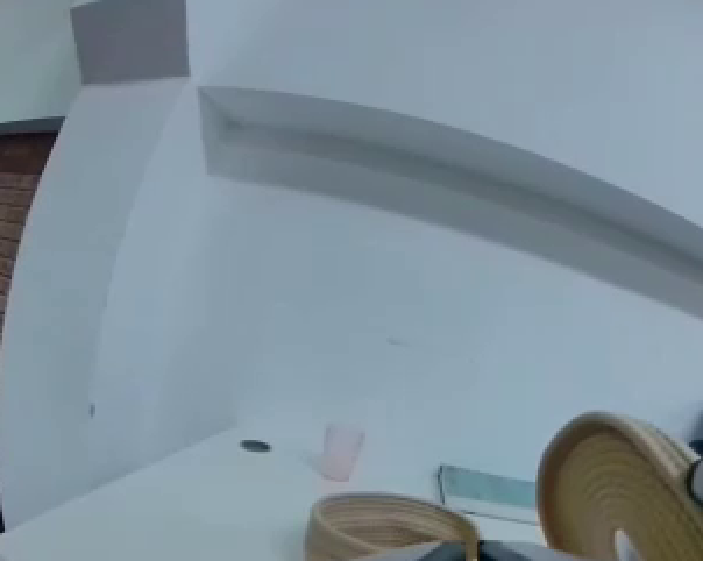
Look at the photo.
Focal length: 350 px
Operator: Between pixel column 199, row 203 and pixel column 685, row 224, what's closest to the camera?
Robot: Pixel column 685, row 224.
Operator: What's the distance to pixel column 427, row 261 from the camera position?
Robot: 78.9 cm.
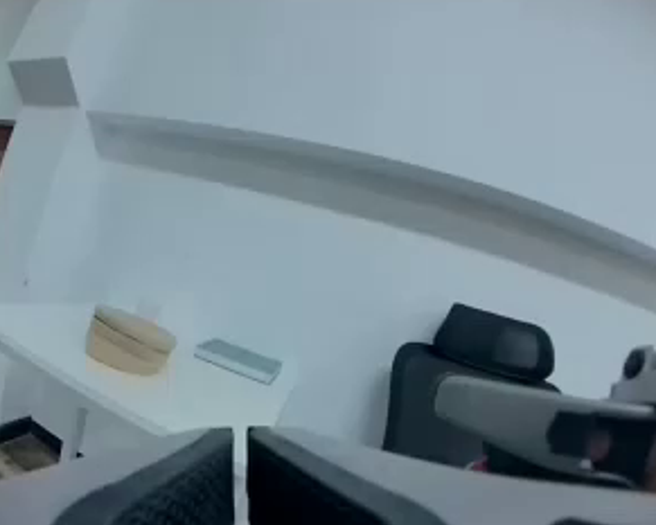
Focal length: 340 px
Operator: Between pixel column 357, row 61 and pixel column 75, row 312, what's closest to the camera?
Robot: Pixel column 75, row 312.
Operator: What's the distance to pixel column 382, row 440 from the camera position?
Robot: 106.9 cm.
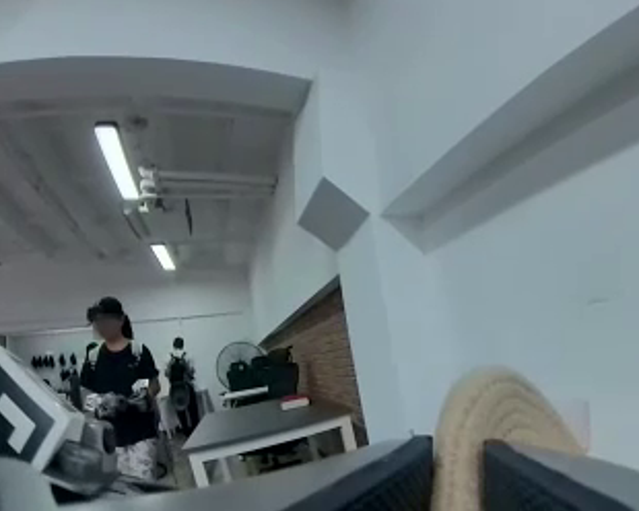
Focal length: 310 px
Operator: Between pixel column 320, row 363 and pixel column 600, row 211, what's closest to the camera?
Robot: Pixel column 600, row 211.
Operator: What's the distance to pixel column 609, row 124 from the camera position?
Robot: 41.3 cm.
